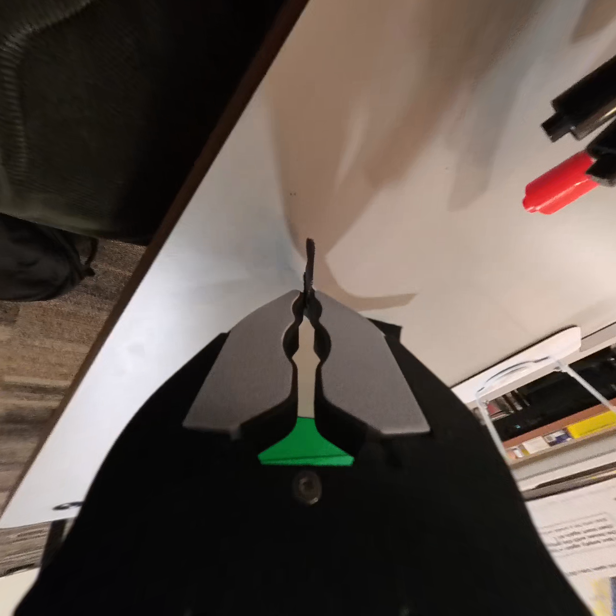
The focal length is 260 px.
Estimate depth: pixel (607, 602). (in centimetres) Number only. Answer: 30.0
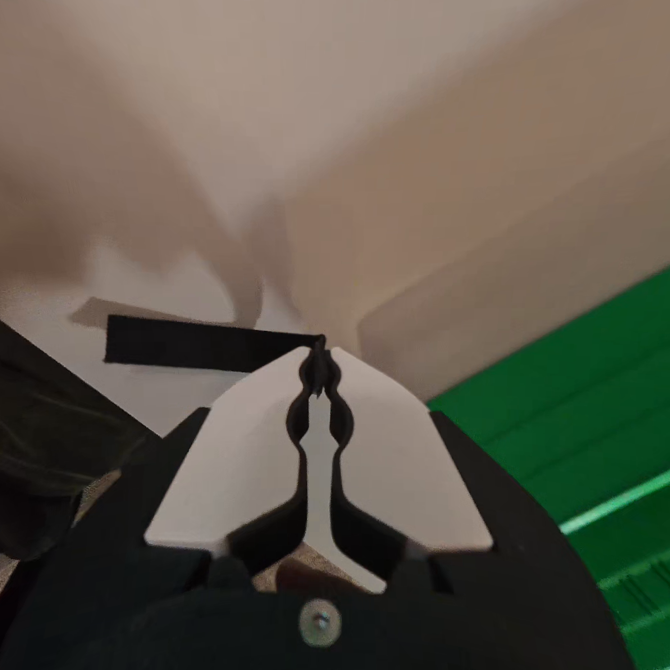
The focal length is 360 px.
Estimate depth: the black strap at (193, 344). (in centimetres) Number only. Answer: 16.9
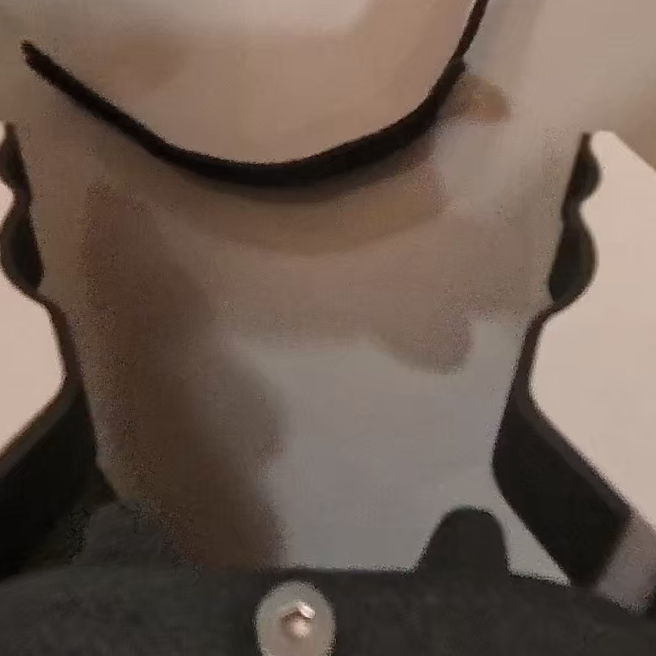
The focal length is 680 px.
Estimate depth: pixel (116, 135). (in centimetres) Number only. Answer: 16.4
